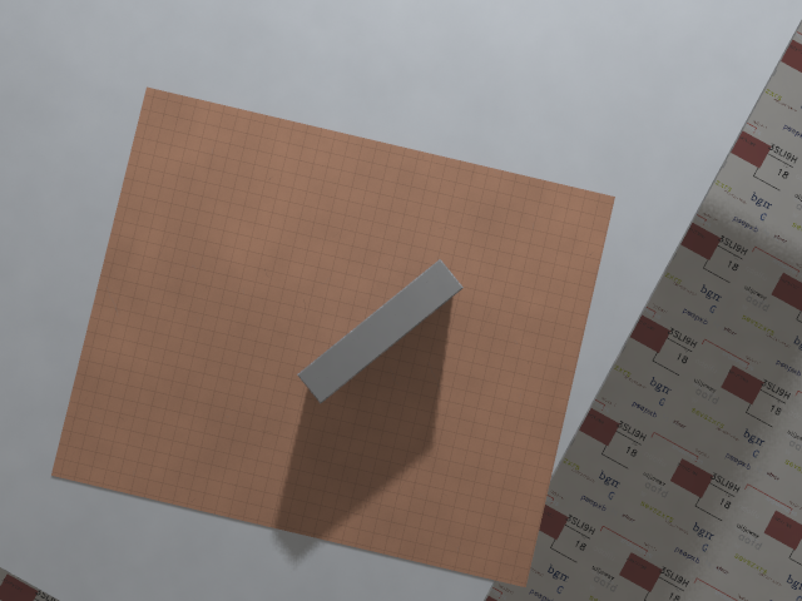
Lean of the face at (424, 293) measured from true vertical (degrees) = 90 deg
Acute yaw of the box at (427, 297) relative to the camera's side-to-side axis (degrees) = 39 deg
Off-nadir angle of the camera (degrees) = 1 deg
